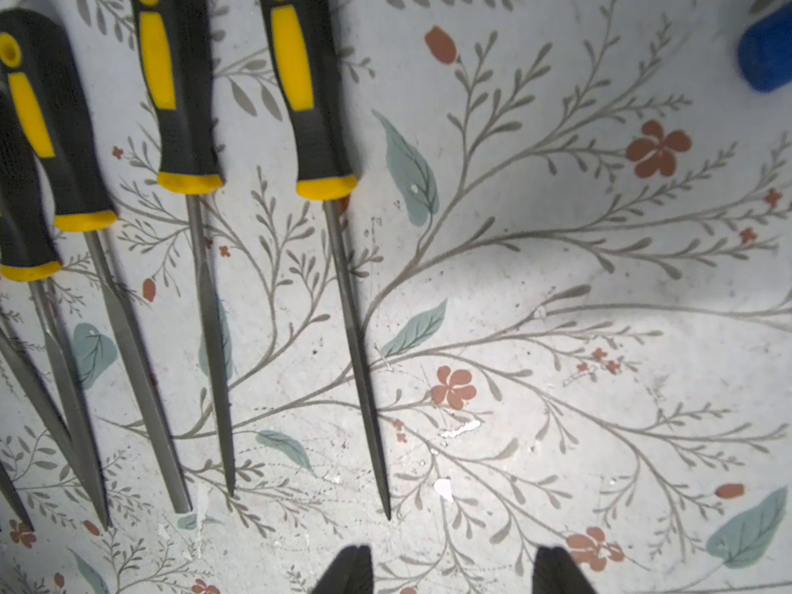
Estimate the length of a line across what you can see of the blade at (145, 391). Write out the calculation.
Physical size ≈ 11.5 cm
Edge pixels: (93, 231), (184, 512)
Size in the image = √((184 - 93)² + (512 - 231)²) = 295 px
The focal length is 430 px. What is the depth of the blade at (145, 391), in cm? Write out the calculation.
Distance = focal length × physical size / size in the image = 430 × 11.5 / 295 = 16.8 cm
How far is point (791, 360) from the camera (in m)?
0.126
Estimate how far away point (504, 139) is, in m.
0.123
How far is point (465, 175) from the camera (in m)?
0.129
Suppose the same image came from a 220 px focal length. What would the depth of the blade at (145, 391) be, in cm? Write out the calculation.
Distance = focal length × physical size / size in the image = 220 × 11.5 / 295 = 8.6 cm
